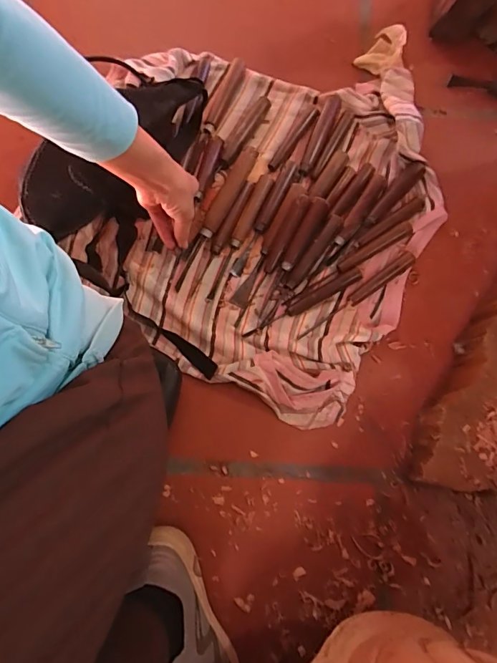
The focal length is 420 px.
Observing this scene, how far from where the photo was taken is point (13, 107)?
0.29 m

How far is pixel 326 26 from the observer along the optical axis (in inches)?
25.73

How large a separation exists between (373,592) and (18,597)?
0.42 m

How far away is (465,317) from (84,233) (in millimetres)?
517

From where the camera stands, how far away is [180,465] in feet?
1.66

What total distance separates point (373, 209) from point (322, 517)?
402 mm

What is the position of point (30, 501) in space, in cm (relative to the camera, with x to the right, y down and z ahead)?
(-11.8, 9.2, 22.7)

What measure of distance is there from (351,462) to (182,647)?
10.29 inches

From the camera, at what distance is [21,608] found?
0.20 metres

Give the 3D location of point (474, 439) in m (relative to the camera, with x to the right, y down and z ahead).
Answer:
(0.244, 0.116, 0.455)

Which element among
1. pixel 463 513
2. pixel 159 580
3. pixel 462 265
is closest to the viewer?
pixel 159 580

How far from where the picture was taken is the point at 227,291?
54.9 cm

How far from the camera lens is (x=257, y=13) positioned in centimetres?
66.4

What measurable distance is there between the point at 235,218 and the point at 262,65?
0.898 ft

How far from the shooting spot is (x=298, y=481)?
50.8 cm

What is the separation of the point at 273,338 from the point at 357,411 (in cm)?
13.9

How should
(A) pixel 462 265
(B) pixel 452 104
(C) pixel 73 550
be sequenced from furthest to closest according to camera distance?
(B) pixel 452 104 > (A) pixel 462 265 > (C) pixel 73 550

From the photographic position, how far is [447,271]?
57.2cm

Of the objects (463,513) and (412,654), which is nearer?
(412,654)

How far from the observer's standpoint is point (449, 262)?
1.888 ft

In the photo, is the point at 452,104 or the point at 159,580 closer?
the point at 159,580

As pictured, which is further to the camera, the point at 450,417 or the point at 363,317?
the point at 363,317

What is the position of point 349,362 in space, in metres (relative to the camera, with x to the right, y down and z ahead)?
(0.126, 0.039, 0.525)
